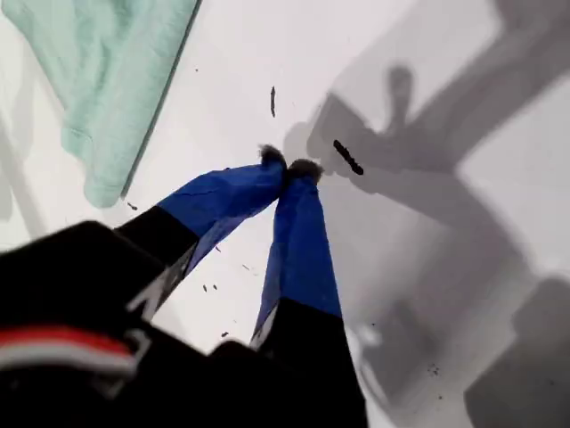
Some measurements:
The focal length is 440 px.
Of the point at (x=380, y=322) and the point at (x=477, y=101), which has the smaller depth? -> point at (x=477, y=101)
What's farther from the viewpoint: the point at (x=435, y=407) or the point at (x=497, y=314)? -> point at (x=435, y=407)
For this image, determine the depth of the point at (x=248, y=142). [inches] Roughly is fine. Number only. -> 8
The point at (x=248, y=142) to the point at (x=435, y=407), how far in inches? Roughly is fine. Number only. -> 5
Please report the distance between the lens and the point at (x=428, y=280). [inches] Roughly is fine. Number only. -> 6
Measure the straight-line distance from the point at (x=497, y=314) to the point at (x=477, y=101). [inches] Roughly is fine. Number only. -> 3
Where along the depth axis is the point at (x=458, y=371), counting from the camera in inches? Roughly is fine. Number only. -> 6
